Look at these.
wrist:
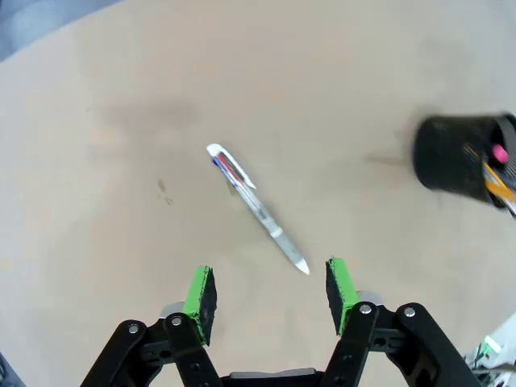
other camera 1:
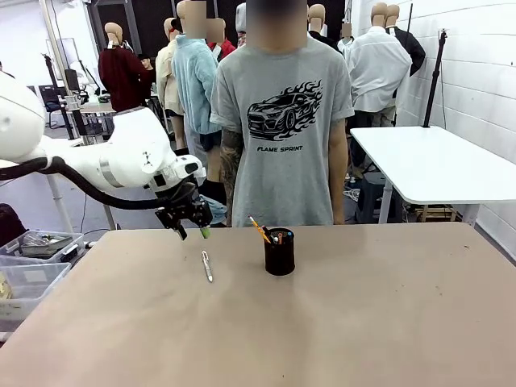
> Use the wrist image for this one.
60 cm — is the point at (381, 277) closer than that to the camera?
yes
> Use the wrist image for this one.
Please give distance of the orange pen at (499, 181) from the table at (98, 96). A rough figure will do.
32 cm
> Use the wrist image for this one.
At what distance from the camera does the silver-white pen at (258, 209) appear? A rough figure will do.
24 cm
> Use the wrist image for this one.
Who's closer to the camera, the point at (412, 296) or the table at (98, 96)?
the table at (98, 96)
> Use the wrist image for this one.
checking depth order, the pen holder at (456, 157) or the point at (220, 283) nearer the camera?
the pen holder at (456, 157)
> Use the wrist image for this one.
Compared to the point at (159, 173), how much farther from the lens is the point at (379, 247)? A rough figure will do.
5 cm
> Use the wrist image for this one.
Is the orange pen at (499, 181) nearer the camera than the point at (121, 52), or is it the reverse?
the orange pen at (499, 181)
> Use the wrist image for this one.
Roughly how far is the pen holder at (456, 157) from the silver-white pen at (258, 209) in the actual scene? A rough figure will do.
18 cm
